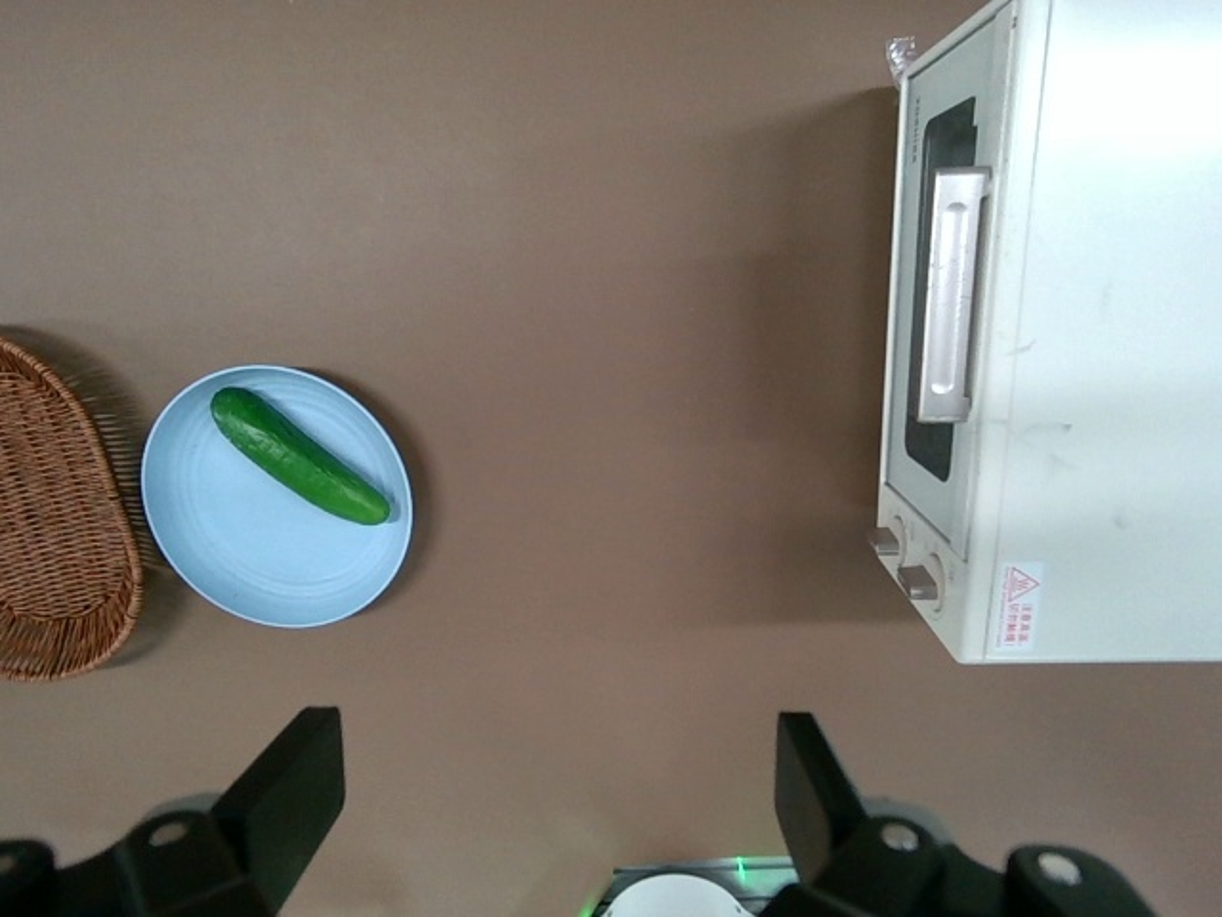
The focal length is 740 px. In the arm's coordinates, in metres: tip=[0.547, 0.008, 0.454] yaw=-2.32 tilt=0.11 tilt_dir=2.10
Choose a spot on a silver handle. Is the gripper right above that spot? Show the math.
Silver handle: pixel (961, 190)
Going straight down, the gripper lands at: (627, 393)
Gap right in the image ~ 0.179 m
Gap up in the image ~ 0.131 m
Image right, in the arm's axes = (cos(yaw), sin(yaw)) = (cos(-2.32), sin(-2.32)) = (-0.681, -0.732)
Image up, in the arm's axes = (-sin(yaw), cos(yaw)) = (0.732, -0.681)
Move = gap right * image right + gap up * image up = 0.179 * (-0.681, -0.732) + 0.131 * (0.732, -0.681) = (-0.026, -0.220) m
Target = tip + move = (0.547, 0.008) + (-0.026, -0.220) = (0.521, -0.212) m
Distance to move = sqrt((-0.026)**2 + (-0.220)**2) = 0.222 m
Lined up (within 0.02 m)? 0.222 >= 0.02, so no
